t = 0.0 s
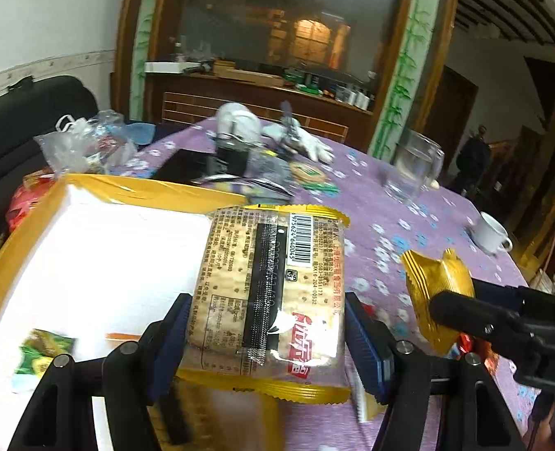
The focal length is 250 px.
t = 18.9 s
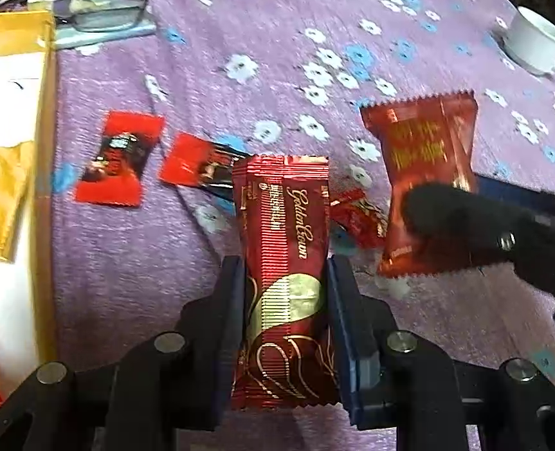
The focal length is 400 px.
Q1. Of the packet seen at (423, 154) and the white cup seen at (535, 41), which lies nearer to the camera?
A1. packet

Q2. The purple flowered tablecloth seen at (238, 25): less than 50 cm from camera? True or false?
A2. True

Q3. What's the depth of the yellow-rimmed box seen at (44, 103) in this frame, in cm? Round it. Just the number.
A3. 17

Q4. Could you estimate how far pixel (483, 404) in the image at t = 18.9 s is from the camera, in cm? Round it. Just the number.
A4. 7

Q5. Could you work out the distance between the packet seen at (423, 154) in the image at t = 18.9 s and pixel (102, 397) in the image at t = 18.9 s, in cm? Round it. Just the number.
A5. 13

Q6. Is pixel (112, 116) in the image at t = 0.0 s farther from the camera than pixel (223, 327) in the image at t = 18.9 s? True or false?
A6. True

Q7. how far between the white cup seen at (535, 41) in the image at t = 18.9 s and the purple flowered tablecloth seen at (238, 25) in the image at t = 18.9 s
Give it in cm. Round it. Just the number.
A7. 38

